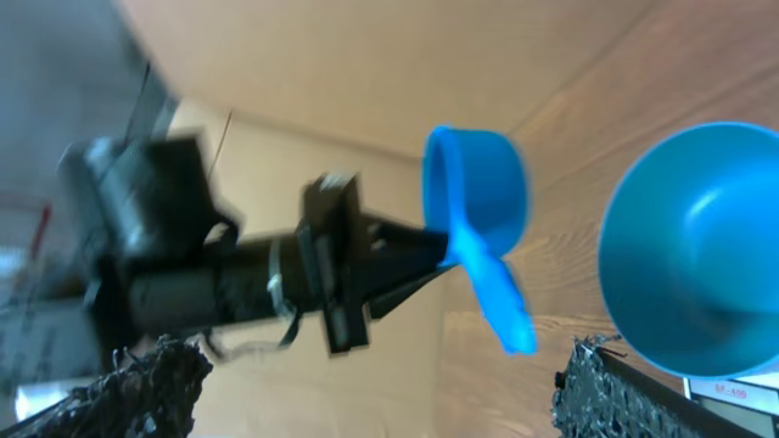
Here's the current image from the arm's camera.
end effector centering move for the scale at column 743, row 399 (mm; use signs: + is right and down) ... (256, 166)
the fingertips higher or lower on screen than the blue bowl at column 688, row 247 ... lower
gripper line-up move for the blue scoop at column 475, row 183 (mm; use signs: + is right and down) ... (46, -1)
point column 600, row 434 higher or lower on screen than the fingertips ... lower
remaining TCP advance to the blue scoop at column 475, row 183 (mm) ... 124
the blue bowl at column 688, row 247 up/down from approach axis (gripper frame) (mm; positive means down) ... 87
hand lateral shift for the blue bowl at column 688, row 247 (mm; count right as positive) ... 251
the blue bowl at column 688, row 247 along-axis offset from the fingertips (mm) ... 216
